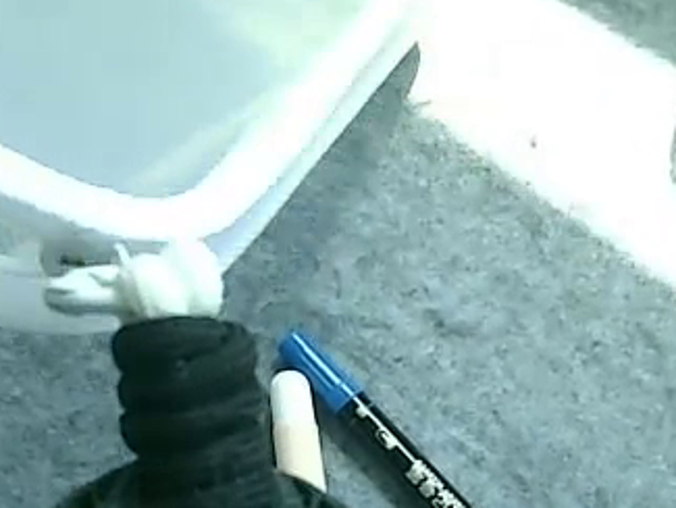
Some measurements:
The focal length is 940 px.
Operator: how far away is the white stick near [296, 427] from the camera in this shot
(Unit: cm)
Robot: 24.2
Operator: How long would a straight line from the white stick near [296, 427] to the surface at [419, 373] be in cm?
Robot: 4.2
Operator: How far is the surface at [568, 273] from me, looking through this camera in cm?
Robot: 28.8
